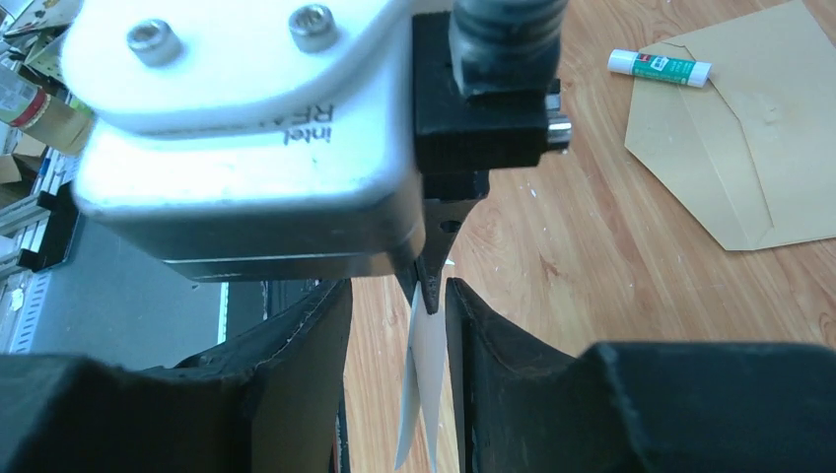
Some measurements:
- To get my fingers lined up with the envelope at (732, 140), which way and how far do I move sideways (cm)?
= right 26.3
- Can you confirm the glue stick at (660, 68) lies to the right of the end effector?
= yes
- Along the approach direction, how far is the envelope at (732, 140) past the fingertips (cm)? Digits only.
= 19.4
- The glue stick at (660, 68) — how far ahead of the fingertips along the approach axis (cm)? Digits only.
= 27.0
